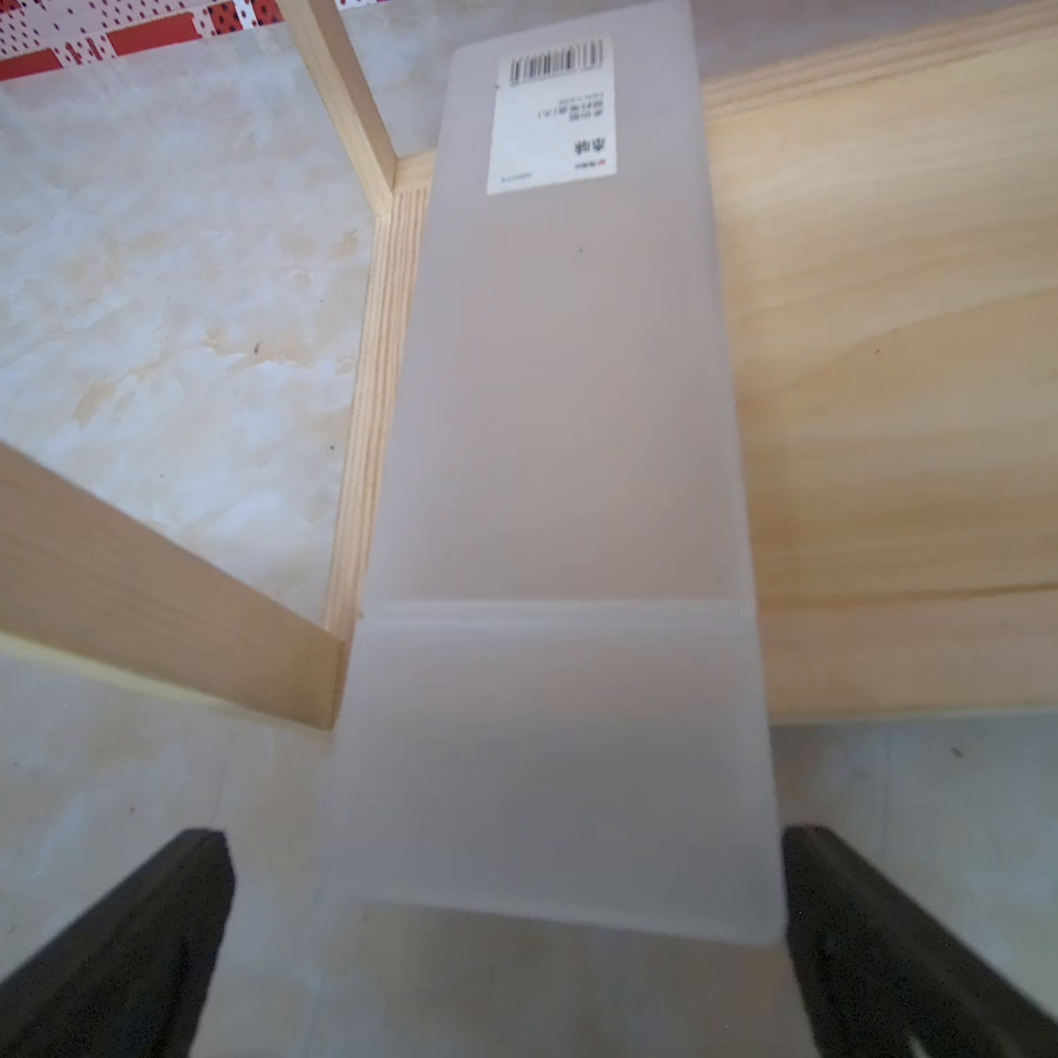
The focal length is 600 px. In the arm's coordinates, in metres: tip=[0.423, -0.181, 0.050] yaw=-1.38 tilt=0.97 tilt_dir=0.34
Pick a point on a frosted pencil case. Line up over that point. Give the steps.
Frosted pencil case: pixel (558, 413)
Going straight down, the gripper lands at: (499, 858)
Gap right in the picture ~ 0.014 m
Gap up in the picture ~ 0.075 m
Picture right, in the arm's axes = (cos(yaw), sin(yaw)) = (cos(-1.38), sin(-1.38)) = (0.190, -0.982)
Picture up, in the arm's axes = (-sin(yaw), cos(yaw)) = (0.982, 0.190)
Move = gap right * picture right + gap up * picture up = 0.014 * (0.190, -0.982) + 0.075 * (0.982, 0.190) = (0.076, 0.001) m
New position = tip + move = (0.423, -0.181) + (0.076, 0.001) = (0.499, -0.180) m
Distance to move = sqrt(0.076**2 + 0.001**2) = 0.076 m
Lined up before the move (within 0.02 m)? 0.076 >= 0.02, so no
